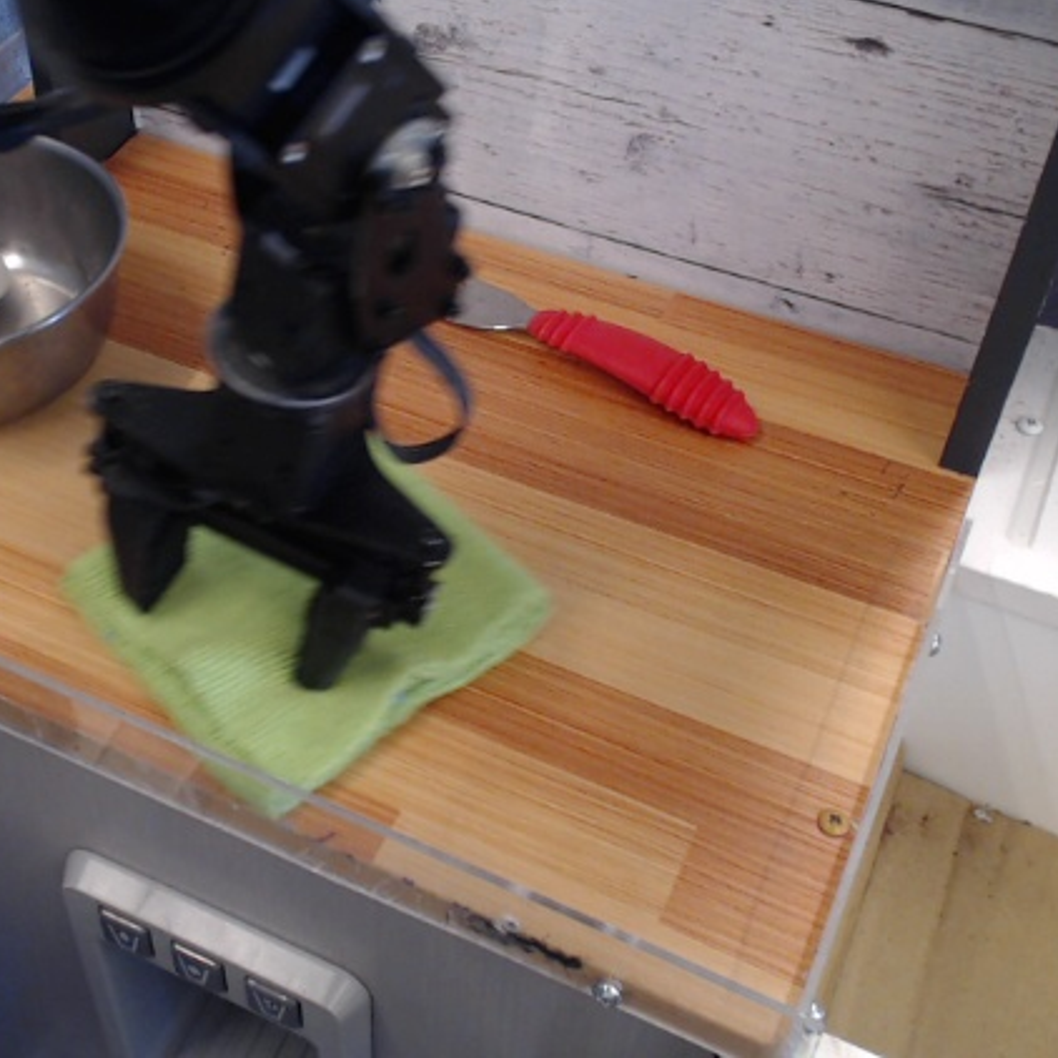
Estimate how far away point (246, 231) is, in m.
0.340
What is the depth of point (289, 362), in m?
0.350
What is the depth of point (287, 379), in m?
0.352
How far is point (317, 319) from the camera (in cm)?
33.8
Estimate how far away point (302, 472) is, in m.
0.374
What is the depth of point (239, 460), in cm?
38.0
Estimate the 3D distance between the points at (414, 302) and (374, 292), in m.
0.019
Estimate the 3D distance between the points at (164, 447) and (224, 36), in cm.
17.2
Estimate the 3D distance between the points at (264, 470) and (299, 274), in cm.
6.3
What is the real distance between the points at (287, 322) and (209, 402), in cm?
7.0
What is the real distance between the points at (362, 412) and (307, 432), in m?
0.038
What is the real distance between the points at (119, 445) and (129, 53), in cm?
18.9
